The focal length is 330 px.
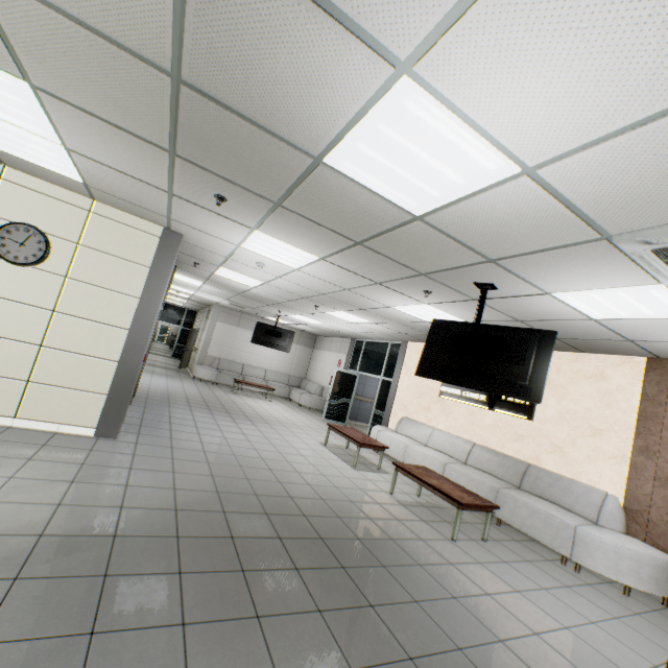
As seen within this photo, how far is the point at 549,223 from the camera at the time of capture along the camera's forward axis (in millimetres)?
2514

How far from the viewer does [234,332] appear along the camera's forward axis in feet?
48.9

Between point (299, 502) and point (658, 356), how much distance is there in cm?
579

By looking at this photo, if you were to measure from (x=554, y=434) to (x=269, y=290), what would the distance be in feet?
21.7

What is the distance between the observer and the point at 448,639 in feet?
8.70

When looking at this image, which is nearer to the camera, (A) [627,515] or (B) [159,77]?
(B) [159,77]

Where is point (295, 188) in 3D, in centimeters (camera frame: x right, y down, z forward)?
(-34, -131, 301)

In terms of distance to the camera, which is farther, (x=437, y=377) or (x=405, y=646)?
(x=437, y=377)

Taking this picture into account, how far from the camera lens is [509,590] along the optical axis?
366 cm

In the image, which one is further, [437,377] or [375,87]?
[437,377]

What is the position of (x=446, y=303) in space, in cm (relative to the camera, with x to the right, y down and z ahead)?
(176, -48, 525)

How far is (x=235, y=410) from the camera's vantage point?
9578mm

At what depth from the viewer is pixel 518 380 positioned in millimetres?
3717

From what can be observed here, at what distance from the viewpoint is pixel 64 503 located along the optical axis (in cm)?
308

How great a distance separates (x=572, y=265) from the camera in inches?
120

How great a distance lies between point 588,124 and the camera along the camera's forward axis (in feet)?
5.38

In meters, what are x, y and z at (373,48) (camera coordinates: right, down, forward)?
(0.18, -1.33, 1.56)

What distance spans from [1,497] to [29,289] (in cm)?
285

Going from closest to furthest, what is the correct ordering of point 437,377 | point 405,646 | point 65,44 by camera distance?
point 65,44
point 405,646
point 437,377

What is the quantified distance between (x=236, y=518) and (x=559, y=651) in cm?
318

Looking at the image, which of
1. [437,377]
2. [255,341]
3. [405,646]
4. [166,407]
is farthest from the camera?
[255,341]

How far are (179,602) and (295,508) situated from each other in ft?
6.81

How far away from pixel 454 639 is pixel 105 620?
2532mm
